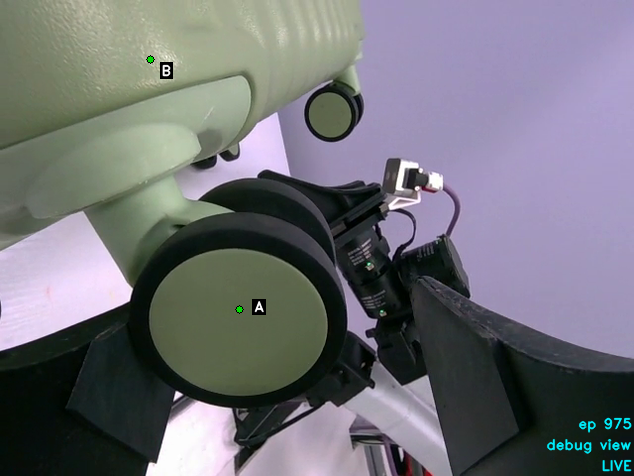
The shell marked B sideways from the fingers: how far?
It's 1.4 in to the left.
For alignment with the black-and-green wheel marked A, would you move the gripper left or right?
That's left.
